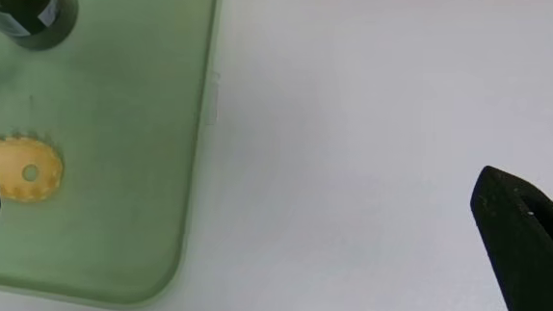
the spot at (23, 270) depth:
13.8 inches.
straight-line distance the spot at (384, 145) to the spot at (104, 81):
6.6 inches.
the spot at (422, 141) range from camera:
14.3 inches.
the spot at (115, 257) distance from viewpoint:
13.8 inches.
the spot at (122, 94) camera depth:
14.5 inches.
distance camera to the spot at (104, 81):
14.5 inches.
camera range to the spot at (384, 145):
14.3 inches.
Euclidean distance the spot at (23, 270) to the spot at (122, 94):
4.7 inches.
